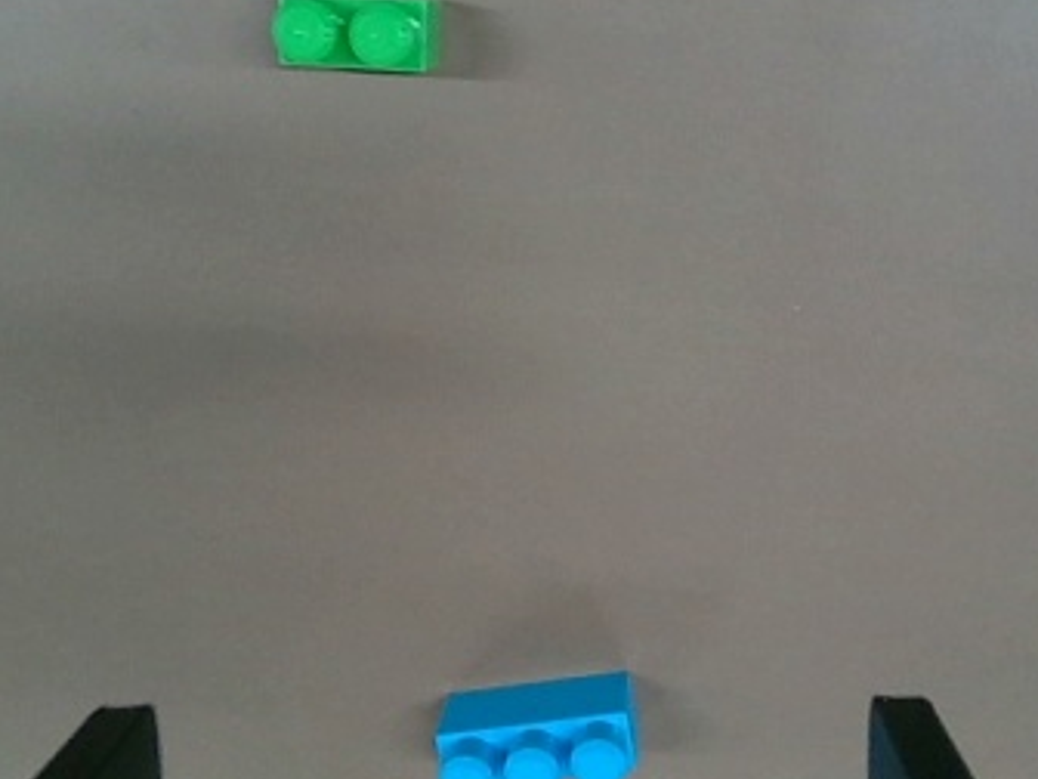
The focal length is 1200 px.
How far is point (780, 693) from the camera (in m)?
0.600
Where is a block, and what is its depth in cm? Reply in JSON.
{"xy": [548, 734], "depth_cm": 57.1}
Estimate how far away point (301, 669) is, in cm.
60.8
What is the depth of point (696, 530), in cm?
58.3
